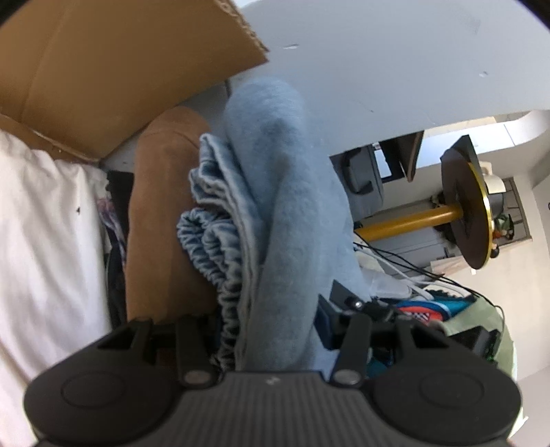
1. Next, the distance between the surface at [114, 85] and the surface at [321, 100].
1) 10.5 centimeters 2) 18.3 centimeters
2
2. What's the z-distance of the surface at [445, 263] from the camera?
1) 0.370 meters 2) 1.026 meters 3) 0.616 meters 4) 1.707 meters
4
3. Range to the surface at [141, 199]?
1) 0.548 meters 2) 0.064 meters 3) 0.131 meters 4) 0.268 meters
3
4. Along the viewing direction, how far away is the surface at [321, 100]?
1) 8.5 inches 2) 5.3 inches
1
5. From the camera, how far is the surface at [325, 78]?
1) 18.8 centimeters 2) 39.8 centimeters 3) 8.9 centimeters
1
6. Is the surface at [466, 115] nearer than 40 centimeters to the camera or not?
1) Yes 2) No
1
